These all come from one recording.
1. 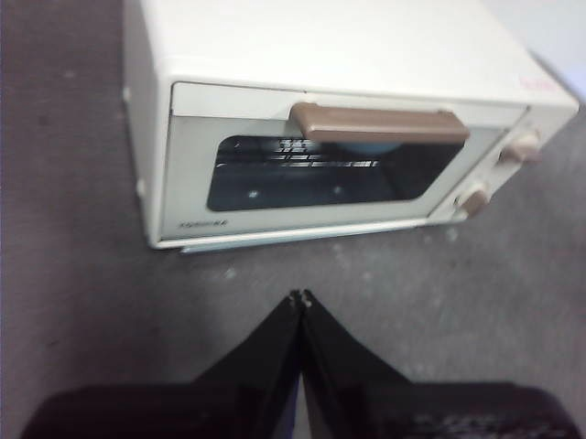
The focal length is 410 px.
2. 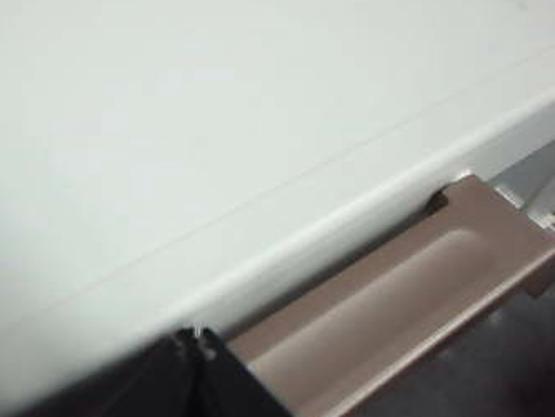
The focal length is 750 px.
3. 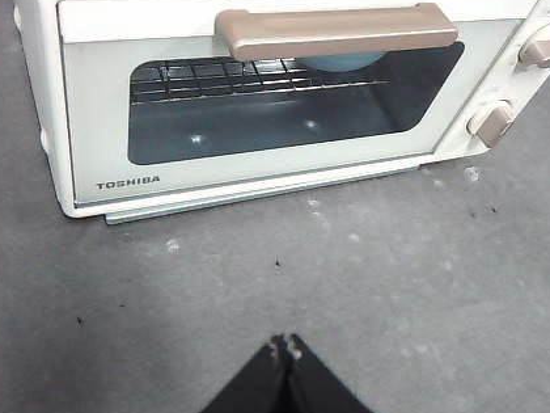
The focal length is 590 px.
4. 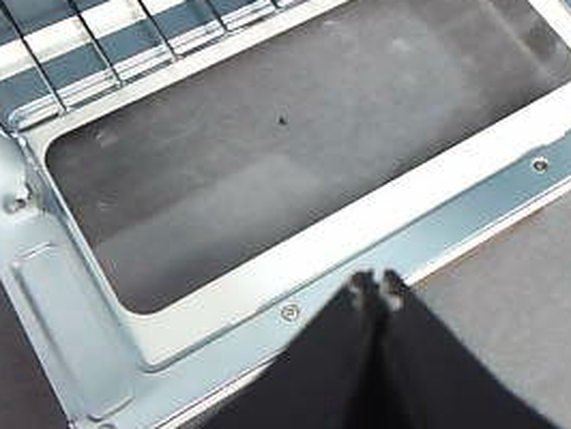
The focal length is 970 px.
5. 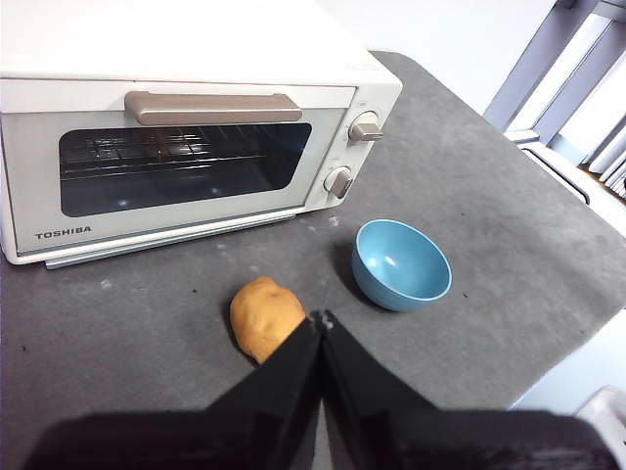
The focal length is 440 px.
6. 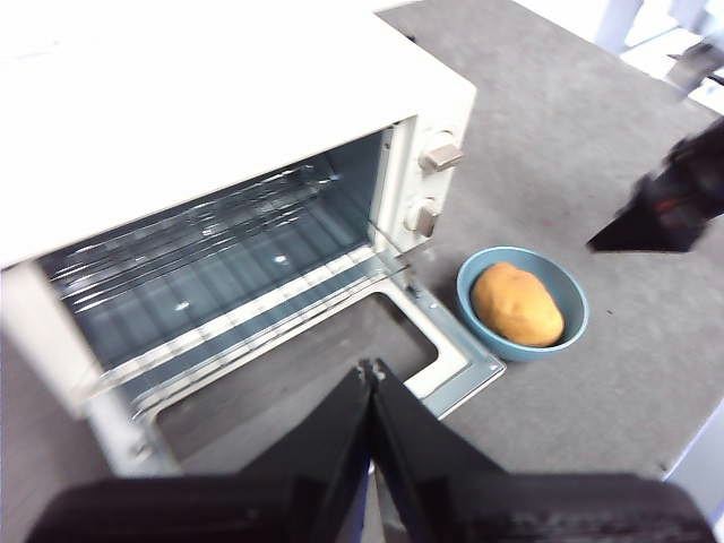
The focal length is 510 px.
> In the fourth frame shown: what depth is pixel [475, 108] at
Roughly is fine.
I'd say 47 cm.
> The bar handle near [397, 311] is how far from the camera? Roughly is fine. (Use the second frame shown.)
16 cm, roughly.
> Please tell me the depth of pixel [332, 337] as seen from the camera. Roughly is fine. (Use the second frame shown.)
That's 15 cm.
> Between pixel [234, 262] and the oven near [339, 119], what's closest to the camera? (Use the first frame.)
The nearer one is the oven near [339, 119].
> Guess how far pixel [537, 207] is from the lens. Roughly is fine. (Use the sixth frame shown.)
About 65 cm from the camera.
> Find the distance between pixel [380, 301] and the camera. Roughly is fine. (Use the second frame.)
16 cm or so.
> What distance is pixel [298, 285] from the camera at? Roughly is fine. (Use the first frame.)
Pixel [298, 285] sits about 42 cm away.
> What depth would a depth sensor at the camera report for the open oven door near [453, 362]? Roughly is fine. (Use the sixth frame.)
About 46 cm from the camera.
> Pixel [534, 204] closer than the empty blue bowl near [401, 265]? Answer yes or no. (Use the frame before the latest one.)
No.
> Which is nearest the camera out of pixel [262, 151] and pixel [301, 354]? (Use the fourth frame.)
Pixel [301, 354], I think.
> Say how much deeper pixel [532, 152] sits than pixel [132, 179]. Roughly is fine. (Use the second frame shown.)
7 cm behind.
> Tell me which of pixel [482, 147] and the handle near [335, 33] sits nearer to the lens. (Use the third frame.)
The handle near [335, 33] is nearer the lens.
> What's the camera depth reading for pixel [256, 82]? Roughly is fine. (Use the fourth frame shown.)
I'd say 47 cm.
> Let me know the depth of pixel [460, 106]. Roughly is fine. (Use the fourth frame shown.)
About 47 cm from the camera.
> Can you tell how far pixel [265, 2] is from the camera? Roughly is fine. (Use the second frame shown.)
It's about 20 cm away.
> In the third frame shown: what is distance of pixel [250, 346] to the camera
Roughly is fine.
Maybe 41 cm.
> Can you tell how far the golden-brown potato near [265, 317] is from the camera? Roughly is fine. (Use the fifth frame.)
Its depth is about 39 cm.
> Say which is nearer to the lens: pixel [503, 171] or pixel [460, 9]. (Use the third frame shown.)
Pixel [460, 9] is closer to the camera.
